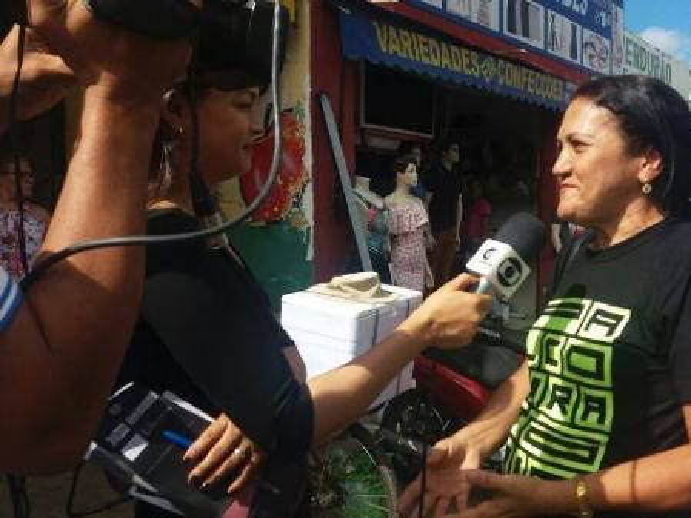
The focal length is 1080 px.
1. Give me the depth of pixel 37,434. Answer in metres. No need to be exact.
3.1
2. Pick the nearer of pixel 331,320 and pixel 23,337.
pixel 23,337
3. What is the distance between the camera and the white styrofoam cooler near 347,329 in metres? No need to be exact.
4.8
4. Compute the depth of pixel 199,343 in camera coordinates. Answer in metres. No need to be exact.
3.5
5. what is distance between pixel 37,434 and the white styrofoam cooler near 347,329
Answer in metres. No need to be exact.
1.8
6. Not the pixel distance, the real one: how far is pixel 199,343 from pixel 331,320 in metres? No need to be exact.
1.3
